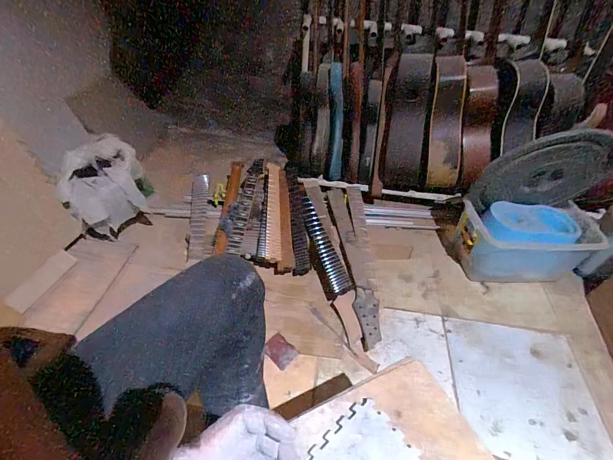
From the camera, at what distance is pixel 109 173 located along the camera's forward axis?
3.703ft

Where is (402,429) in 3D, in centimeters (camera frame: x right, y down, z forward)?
(15.1, 31.3, 51.6)

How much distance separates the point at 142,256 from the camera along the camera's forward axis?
123.4 cm

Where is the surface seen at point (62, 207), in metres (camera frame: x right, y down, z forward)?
(-0.812, -0.076, 1.092)

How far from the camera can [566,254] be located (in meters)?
1.090

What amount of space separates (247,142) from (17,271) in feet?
3.545

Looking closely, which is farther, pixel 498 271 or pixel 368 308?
pixel 498 271

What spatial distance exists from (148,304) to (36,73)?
37.13 inches

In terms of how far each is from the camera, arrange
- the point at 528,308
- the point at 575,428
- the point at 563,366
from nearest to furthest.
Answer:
the point at 575,428 < the point at 563,366 < the point at 528,308

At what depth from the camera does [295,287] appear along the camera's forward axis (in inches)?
44.87

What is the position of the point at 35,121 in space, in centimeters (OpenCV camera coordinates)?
(-82.9, -33.3, 100.7)

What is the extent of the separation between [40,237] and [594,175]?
1.807 m

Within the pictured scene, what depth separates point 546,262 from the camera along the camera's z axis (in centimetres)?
111.3

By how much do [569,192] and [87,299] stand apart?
168.6 cm

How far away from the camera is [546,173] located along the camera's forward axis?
106.4 centimetres

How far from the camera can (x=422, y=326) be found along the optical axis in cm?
107.8

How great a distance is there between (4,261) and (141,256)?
1.240 ft

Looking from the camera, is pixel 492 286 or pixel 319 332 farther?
pixel 492 286

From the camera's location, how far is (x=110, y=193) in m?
1.137

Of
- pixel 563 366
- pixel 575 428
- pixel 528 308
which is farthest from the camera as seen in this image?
pixel 528 308

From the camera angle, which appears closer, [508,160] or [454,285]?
[508,160]

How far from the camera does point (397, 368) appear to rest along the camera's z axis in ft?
1.917

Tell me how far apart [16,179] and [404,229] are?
1350 millimetres
